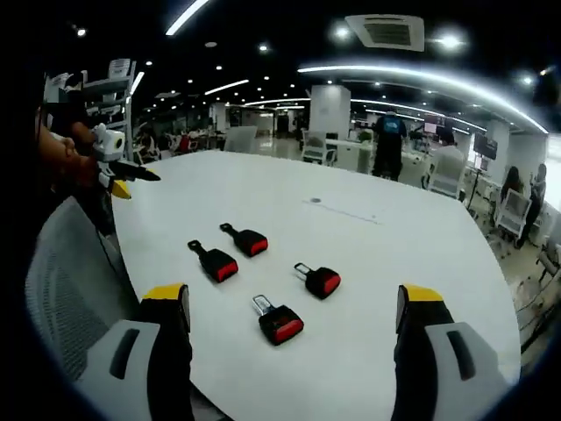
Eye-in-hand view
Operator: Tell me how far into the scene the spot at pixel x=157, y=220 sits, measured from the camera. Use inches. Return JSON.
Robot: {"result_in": 18}
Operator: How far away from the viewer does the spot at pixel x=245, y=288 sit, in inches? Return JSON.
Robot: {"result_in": 12}
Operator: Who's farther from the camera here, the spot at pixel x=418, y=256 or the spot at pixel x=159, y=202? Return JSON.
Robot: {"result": "spot at pixel x=159, y=202"}
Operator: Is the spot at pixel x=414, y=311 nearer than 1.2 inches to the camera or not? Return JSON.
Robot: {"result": false}
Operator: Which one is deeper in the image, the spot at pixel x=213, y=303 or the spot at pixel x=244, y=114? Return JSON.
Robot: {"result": "spot at pixel x=244, y=114"}
